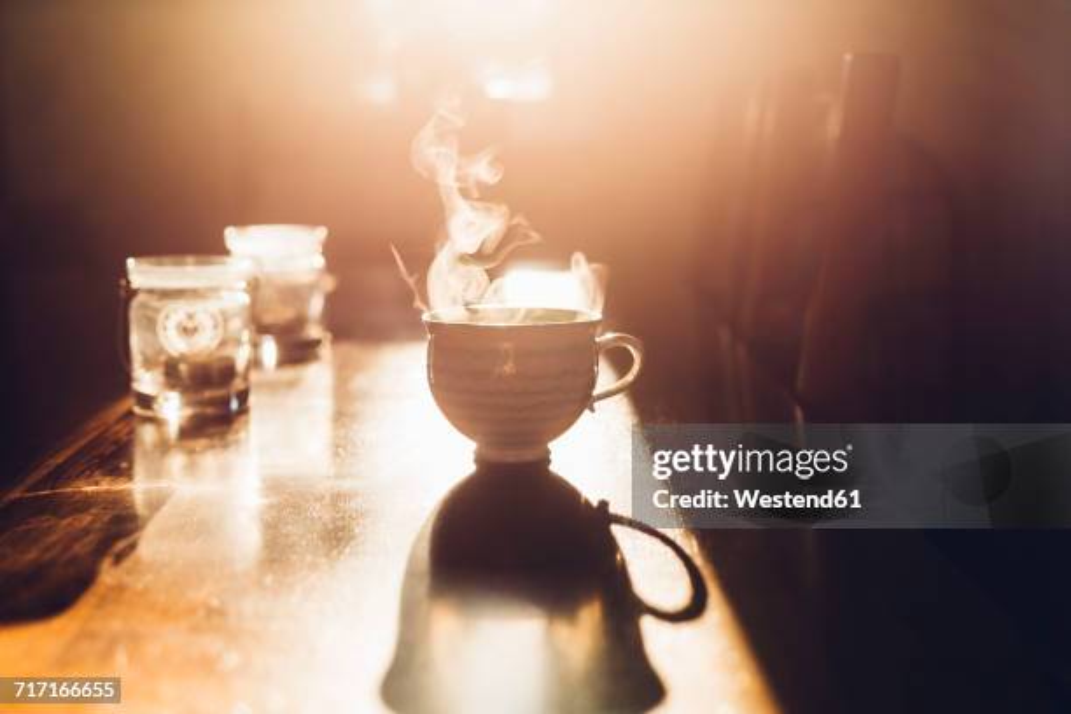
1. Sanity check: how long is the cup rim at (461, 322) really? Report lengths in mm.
Best guess, 97 mm.
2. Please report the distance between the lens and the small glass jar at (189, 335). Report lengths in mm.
Estimated at 933 mm.
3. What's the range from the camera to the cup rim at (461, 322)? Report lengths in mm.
I'd say 764 mm.
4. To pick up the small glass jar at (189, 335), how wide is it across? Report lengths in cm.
I'd say 7.5 cm.
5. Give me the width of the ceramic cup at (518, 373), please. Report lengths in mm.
My estimate is 108 mm.
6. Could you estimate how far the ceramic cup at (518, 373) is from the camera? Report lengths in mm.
752 mm or so.
